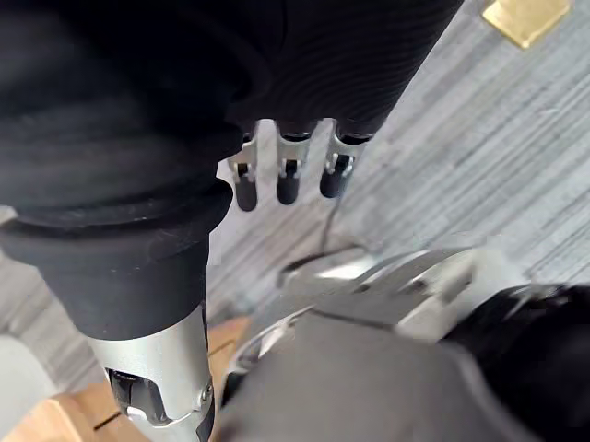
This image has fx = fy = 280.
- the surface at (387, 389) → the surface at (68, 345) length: 1.02 metres.
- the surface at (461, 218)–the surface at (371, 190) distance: 0.18 metres.
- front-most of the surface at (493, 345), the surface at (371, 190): The surface at (493, 345).
